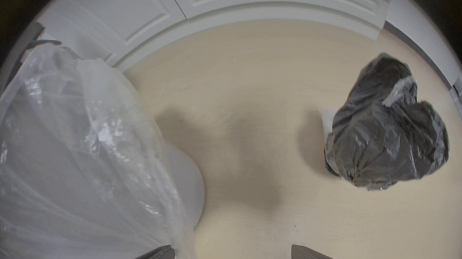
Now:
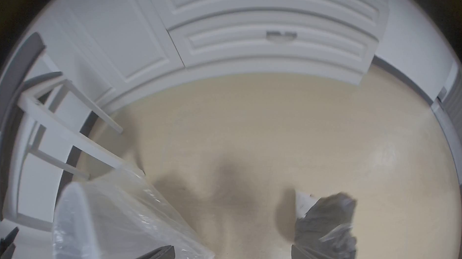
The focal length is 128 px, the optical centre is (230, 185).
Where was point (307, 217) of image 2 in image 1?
[346, 107]
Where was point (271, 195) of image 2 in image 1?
[289, 116]
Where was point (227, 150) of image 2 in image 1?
[233, 76]
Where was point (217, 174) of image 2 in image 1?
[222, 99]
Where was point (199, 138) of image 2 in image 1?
[201, 72]
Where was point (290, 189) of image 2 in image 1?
[313, 110]
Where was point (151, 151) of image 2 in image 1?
[150, 96]
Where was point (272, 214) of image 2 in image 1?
[292, 137]
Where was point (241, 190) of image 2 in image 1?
[251, 111]
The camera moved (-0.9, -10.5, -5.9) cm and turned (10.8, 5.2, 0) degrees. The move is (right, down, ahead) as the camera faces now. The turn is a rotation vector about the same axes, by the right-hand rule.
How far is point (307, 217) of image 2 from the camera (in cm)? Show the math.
Same point in image 1: (346, 107)
Lens distortion: too large to triangulate
Estimated depth ≈ 16.6 cm
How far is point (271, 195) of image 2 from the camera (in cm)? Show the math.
Same point in image 1: (289, 116)
Lens distortion: too large to triangulate
Estimated depth ≈ 28.2 cm
